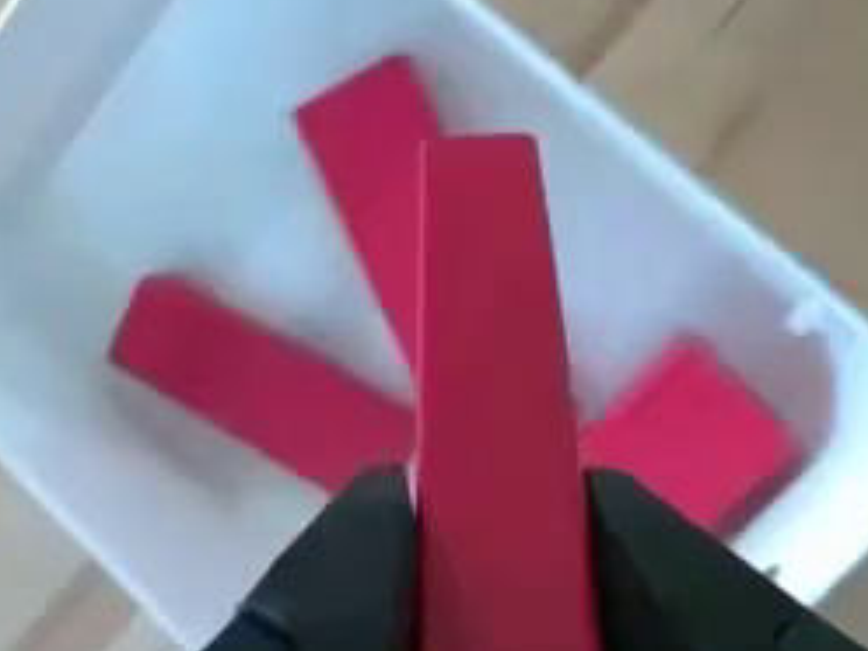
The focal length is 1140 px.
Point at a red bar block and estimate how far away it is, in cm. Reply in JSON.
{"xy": [236, 372], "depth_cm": 27.0}
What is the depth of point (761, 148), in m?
0.246
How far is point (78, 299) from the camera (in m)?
0.294
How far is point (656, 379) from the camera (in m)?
0.226
